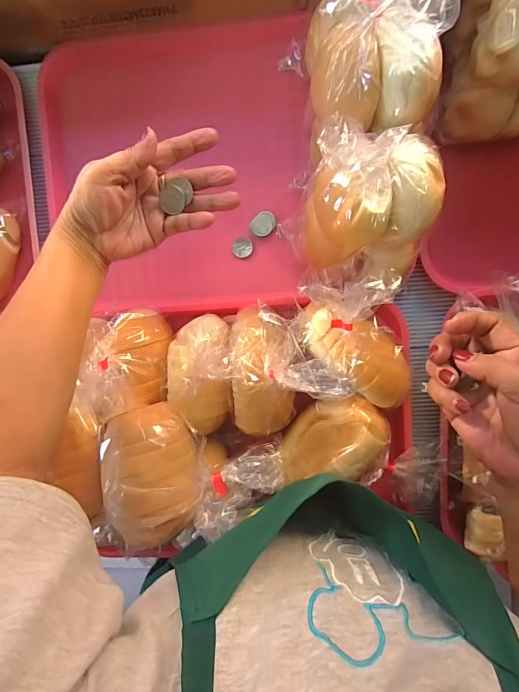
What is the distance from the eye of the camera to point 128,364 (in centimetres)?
37.6

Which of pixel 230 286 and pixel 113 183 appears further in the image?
pixel 230 286

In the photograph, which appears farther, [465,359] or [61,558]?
[465,359]

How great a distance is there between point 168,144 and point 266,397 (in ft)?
0.80

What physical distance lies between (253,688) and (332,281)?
0.893 feet

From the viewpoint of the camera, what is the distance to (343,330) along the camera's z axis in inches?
13.77

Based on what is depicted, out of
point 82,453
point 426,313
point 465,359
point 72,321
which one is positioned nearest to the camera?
point 465,359

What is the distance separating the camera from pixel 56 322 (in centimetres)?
29.6

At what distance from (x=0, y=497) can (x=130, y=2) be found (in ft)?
1.52

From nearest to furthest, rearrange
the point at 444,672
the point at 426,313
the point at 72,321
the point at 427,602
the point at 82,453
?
the point at 444,672, the point at 427,602, the point at 72,321, the point at 82,453, the point at 426,313

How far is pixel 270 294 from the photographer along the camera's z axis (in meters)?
0.45

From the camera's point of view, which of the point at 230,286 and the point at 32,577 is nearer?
the point at 32,577

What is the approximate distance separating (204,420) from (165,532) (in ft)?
0.35

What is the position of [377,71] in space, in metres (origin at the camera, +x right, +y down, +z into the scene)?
(0.091, -0.212, 0.295)

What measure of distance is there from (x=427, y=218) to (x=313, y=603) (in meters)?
0.28

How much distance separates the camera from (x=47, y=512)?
225 mm

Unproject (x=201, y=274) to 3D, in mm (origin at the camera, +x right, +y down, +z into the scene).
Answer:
(-69, -84, 451)

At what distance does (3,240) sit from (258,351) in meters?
0.32

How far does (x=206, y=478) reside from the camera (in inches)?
14.50

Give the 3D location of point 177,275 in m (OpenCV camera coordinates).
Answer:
(-0.098, -0.084, 0.455)

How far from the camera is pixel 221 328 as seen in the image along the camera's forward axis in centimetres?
39.4

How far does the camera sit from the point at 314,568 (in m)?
0.24

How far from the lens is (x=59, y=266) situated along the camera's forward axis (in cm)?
31.2
